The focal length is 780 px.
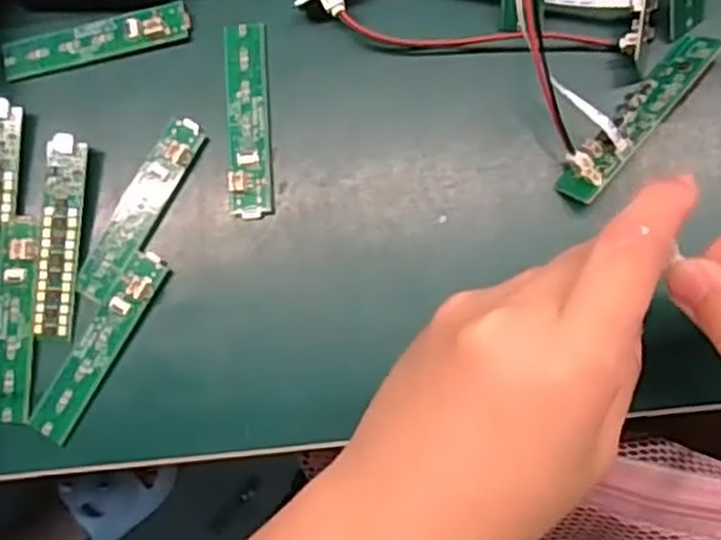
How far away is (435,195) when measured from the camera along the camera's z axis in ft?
1.050

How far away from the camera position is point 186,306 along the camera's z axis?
1.078 ft

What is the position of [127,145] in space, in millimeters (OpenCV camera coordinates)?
(-102, -55, 346)

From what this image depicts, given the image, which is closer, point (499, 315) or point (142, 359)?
point (499, 315)

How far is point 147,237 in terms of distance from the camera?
13.12 inches

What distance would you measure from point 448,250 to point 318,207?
0.057m

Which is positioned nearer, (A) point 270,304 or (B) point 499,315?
(B) point 499,315

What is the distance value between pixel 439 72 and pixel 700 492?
21.1cm

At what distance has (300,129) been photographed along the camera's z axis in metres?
0.329

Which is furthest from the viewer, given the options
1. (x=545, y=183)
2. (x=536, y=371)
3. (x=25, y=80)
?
(x=25, y=80)

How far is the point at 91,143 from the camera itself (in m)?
0.346

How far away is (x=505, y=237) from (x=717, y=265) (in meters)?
0.110

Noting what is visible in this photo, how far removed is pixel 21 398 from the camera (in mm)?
331

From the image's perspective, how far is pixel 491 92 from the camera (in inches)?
12.61

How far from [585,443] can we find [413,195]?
0.496 feet

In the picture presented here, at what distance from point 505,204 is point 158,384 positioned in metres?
0.161

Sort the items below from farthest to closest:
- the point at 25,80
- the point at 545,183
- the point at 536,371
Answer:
the point at 25,80, the point at 545,183, the point at 536,371

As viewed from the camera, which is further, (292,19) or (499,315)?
(292,19)

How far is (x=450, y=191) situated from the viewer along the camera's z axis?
0.320 meters

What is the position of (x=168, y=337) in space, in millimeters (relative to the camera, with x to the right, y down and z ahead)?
(-79, 28, 328)

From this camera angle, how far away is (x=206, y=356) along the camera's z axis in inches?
12.86

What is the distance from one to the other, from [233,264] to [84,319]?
0.217 ft

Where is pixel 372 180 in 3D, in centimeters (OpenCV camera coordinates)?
(0.5, -3.7, 32.3)
